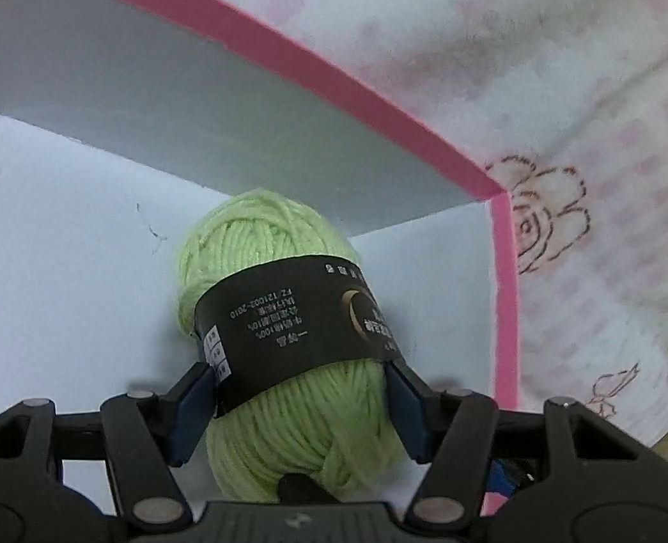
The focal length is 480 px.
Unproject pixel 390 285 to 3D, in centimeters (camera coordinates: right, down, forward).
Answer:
(3.0, 0.7, 24.7)

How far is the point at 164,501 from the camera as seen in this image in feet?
0.202

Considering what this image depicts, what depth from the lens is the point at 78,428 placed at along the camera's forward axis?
0.276 feet

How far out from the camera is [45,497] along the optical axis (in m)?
0.056

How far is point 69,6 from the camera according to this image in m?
0.103

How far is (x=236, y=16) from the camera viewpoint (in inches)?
4.53

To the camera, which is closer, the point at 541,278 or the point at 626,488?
the point at 626,488

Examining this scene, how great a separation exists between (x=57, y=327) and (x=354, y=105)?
0.140 metres

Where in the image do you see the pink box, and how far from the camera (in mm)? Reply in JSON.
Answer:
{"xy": [188, 4], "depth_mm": 109}

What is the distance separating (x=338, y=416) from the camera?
131 mm

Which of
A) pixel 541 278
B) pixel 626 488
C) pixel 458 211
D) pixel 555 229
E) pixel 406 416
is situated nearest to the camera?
pixel 626 488

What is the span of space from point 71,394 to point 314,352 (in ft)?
0.344

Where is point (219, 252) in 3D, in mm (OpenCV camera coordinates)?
(-37, -6, 150)

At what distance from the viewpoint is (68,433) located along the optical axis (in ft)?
0.271

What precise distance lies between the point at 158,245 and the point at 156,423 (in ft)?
0.394

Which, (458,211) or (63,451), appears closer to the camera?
(63,451)

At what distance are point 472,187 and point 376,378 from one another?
0.354 feet

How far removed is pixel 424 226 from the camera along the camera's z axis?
0.780ft
